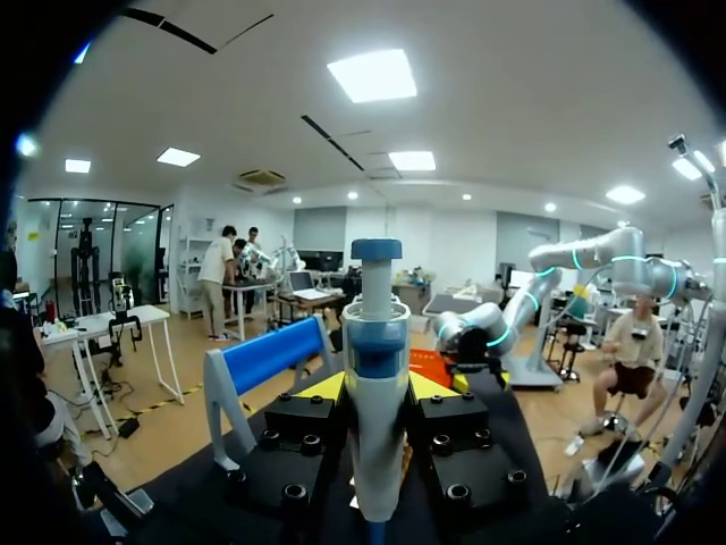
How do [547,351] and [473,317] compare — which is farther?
[547,351]

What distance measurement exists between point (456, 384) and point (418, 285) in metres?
3.777

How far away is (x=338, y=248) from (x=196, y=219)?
3436 millimetres

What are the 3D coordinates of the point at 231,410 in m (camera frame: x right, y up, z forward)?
(-0.191, -0.168, 0.248)

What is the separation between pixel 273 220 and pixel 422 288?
416.6 cm

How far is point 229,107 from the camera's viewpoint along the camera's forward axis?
60.89 inches

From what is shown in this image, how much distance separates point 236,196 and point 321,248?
2.517m

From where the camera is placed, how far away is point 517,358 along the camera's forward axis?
2.525 meters

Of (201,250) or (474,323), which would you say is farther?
(201,250)

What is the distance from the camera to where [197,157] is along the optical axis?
2.427m

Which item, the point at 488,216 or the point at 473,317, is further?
the point at 488,216

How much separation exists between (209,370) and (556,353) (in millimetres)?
4049

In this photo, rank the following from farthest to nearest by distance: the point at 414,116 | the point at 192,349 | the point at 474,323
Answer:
the point at 192,349
the point at 414,116
the point at 474,323

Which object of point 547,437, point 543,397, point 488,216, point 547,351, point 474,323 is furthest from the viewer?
point 488,216

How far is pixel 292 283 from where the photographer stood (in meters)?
2.437

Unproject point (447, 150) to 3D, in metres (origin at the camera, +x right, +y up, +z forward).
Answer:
(0.931, 1.724, 2.665)

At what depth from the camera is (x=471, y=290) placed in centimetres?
303.3

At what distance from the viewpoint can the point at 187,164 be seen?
2518 mm

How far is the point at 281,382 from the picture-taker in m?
2.025

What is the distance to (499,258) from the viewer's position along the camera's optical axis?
194.79 inches

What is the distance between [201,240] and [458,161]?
4608 millimetres

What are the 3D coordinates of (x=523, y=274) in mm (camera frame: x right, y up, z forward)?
(3306, 227, 4654)

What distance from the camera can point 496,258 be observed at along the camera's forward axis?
195.31 inches
